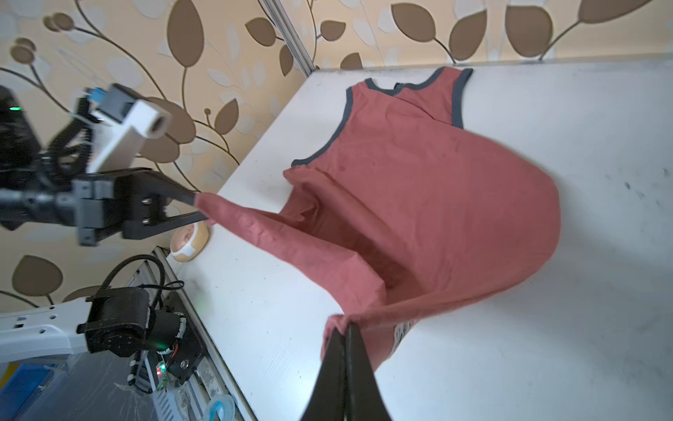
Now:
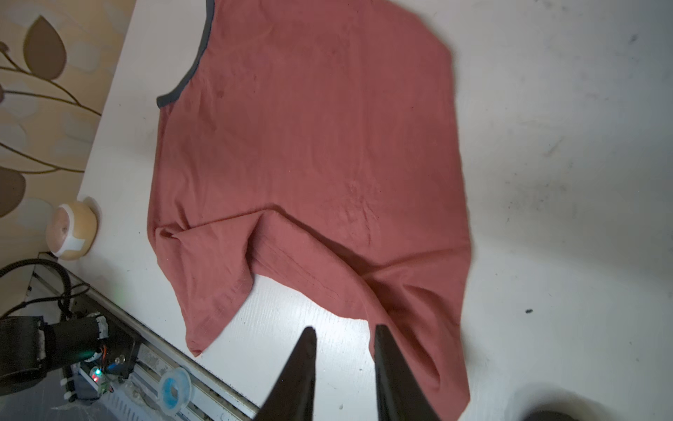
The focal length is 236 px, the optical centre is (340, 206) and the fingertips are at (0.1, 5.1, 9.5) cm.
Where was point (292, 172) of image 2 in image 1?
[395, 239]
